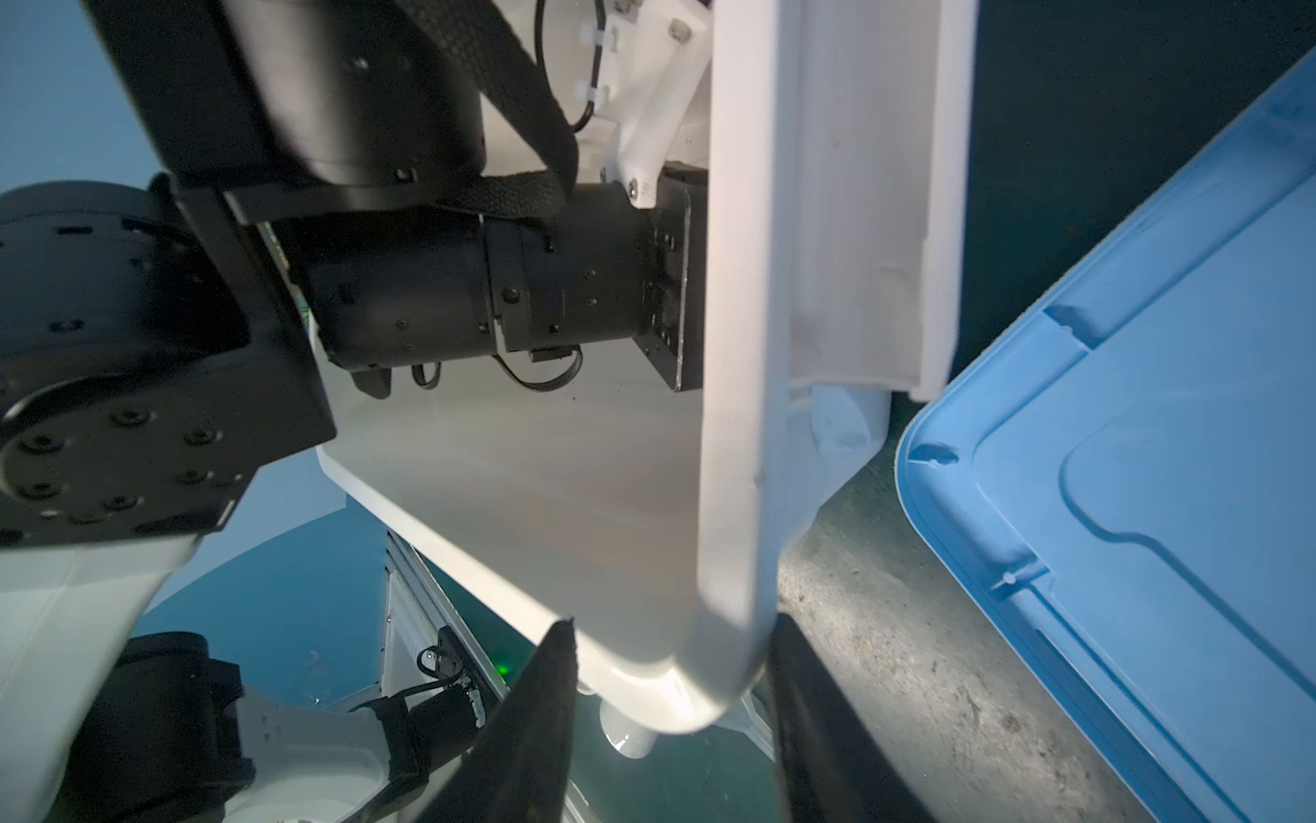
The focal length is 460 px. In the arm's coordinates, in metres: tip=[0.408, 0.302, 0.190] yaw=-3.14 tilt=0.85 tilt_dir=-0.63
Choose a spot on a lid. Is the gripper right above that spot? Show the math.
Lid: at (1103, 470)
Where the gripper would land: (668, 635)
Error right in the image ≈ 0.071 m
Error up in the image ≈ 0.017 m
Image right, in the arm's axes = (cos(yaw), sin(yaw)) = (cos(-3.14), sin(-3.14)) = (-1.000, -0.002)
Image up, in the arm's axes = (-sin(yaw), cos(yaw)) = (0.002, -1.000)
Move = error right × image right + error up × image up = 0.071 × (-1.000, -0.002) + 0.017 × (0.002, -1.000) = (-0.071, -0.017) m
New position = tip + move = (0.408, 0.302) + (-0.071, -0.017) = (0.337, 0.285) m
Distance to move = √((-0.071)² + (-0.017)²) = 0.073 m
Lined up (within 0.02 m)? 0.073 ≥ 0.02, so no
